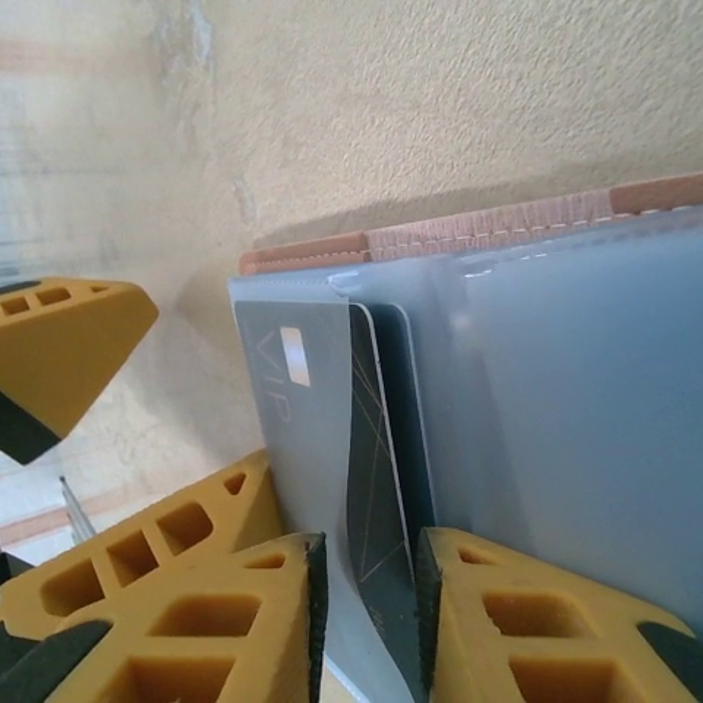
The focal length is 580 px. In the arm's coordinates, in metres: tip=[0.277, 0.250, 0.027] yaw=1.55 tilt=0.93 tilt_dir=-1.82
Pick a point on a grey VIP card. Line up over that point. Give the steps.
Grey VIP card: pixel (300, 425)
Where the gripper would land: (402, 542)
Error right in the image ≈ -0.031 m
Error up in the image ≈ 0.011 m
Image right, in the arm's axes = (cos(yaw), sin(yaw)) = (cos(1.55), sin(1.55)) = (0.021, 1.000)
Image up, in the arm's axes = (-sin(yaw), cos(yaw)) = (-1.000, 0.021)
Move = error right × image right + error up × image up = -0.031 × (0.021, 1.000) + 0.011 × (-1.000, 0.021) = (-0.012, -0.031) m
Goal = tip + move = (0.277, 0.250) + (-0.012, -0.031) = (0.265, 0.219) m
Length of the move = √((-0.012)² + (-0.031)²) = 0.033 m
Lined up already (within 0.02 m)? 0.033 ≥ 0.02, so no
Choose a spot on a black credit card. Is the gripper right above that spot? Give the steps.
Black credit card: pixel (377, 484)
Where the gripper would land: (402, 542)
Error right in the image ≈ -0.006 m
Error up in the image ≈ 0.010 m
Image right, in the arm's axes = (cos(yaw), sin(yaw)) = (cos(1.55), sin(1.55)) = (0.021, 1.000)
Image up, in the arm's axes = (-sin(yaw), cos(yaw)) = (-1.000, 0.021)
Move = error right × image right + error up × image up = -0.006 × (0.021, 1.000) + 0.010 × (-1.000, 0.021) = (-0.010, -0.006) m
Goal = tip + move = (0.277, 0.250) + (-0.010, -0.006) = (0.267, 0.244) m
Length of the move = √((-0.010)² + (-0.006)²) = 0.012 m
Lined up (within 0.02 m)? 0.012 < 0.02, so yes
